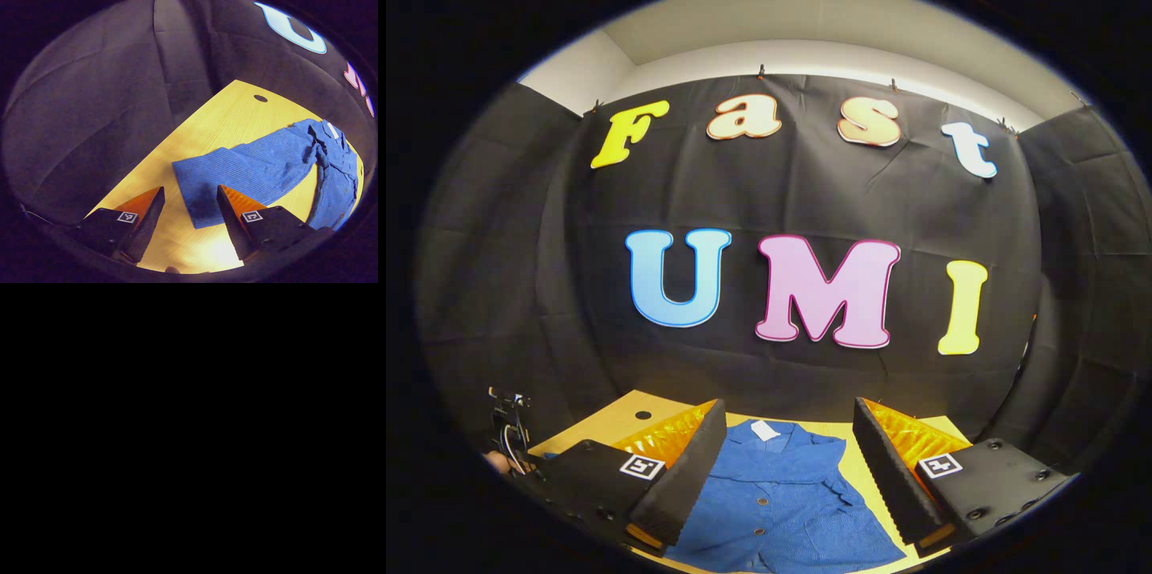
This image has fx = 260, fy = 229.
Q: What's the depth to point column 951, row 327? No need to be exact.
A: roughly 23 inches
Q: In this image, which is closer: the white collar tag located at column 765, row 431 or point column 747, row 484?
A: point column 747, row 484
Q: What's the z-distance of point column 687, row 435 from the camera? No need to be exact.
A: roughly 4 inches
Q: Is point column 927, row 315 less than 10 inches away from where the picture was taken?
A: no
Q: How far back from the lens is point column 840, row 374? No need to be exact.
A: roughly 26 inches
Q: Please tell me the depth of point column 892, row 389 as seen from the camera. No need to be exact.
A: roughly 25 inches
